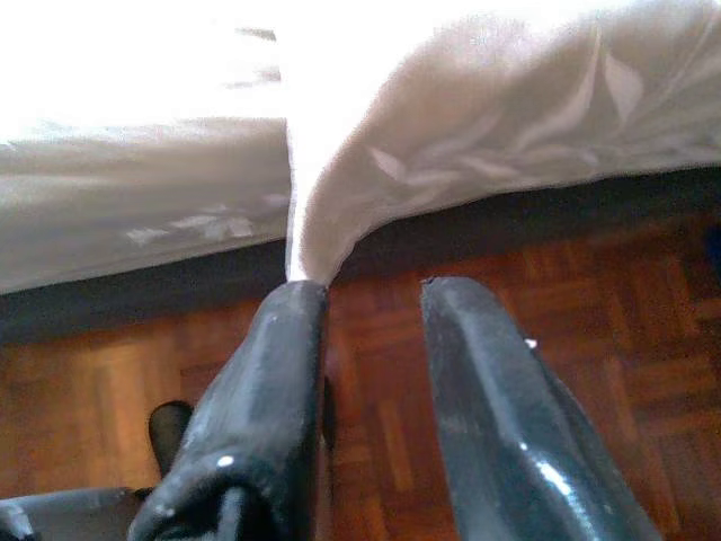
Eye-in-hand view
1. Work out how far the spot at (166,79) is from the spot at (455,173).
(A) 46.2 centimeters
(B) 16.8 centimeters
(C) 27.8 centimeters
(B) 16.8 centimeters
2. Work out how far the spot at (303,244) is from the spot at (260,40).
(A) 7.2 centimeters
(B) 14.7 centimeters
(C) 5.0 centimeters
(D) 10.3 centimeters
(B) 14.7 centimeters
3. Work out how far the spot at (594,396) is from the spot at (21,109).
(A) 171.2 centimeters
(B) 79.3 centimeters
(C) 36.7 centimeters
(B) 79.3 centimeters
